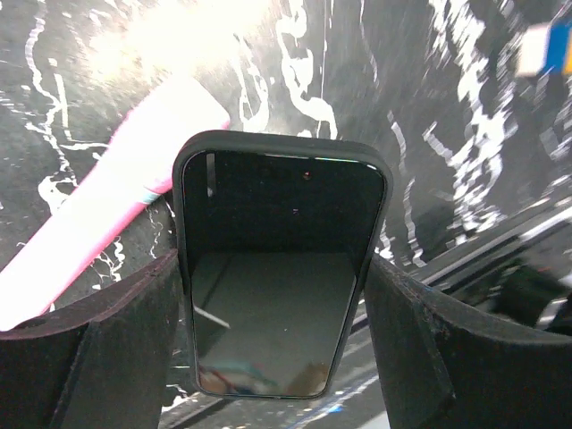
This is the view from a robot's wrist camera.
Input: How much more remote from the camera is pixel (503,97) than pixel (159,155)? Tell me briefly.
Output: Pixel (503,97) sits 0.110 m further back.
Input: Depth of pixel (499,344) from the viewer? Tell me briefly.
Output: I'd estimate 0.056 m.
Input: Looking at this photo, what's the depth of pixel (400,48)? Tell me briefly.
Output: Estimated at 0.251 m.
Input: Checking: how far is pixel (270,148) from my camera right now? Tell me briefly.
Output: It's about 0.113 m away.
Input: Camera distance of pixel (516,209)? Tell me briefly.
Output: Close to 0.341 m.
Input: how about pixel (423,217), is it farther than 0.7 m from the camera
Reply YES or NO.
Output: NO.
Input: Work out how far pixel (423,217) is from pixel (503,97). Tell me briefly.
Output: About 0.121 m.
